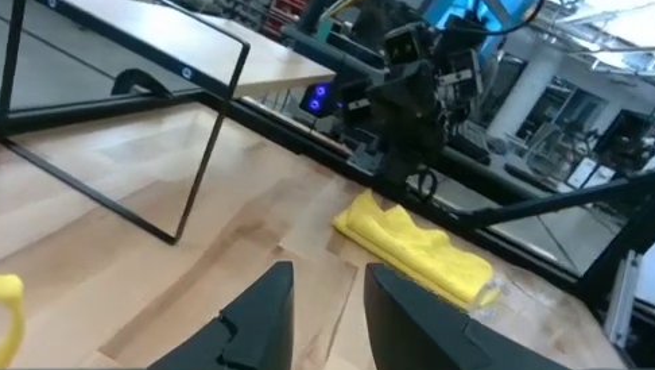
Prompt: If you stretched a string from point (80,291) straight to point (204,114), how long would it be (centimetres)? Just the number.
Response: 48.1

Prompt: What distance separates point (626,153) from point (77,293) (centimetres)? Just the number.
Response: 471.2

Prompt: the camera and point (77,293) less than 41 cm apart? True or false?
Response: True

